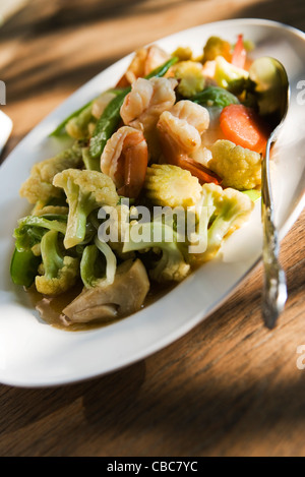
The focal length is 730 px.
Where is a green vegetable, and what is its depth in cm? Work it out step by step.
Location: (115, 115)
Edges: (89, 153), (174, 57)
Apparent size = √((174 - 89)² + (153 - 57)²) = 128 px
Physical size ≈ 8.8 cm
Distance from the camera = focal length · physical size / apparent size = 730 · 8.8 / 128 = 50.2 cm
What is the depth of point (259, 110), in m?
0.499
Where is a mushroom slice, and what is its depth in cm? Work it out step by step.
Location: (112, 296)
Edges: (69, 320), (147, 277)
Apparent size = √((147 - 69)² + (320 - 277)²) = 89 px
Physical size ≈ 5.1 cm
Distance from the camera = focal length · physical size / apparent size = 730 · 5.1 / 89 = 41.8 cm
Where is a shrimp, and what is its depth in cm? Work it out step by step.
Location: (185, 137)
Edges: (177, 103), (200, 182)
Apparent size = √((200 - 177)² + (182 - 103)²) = 82 px
Physical size ≈ 5.2 cm
Distance from the camera = focal length · physical size / apparent size = 730 · 5.2 / 82 = 46.3 cm
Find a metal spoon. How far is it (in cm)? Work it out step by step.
Location: (267, 205)
Edges: (271, 328), (273, 59)
Apparent size = √((273 - 271)² + (328 - 59)²) = 269 px
Physical size ≈ 14.0 cm
Distance from the camera = focal length · physical size / apparent size = 730 · 14.0 / 269 = 38.0 cm
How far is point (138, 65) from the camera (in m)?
0.561
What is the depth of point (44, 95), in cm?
67.3
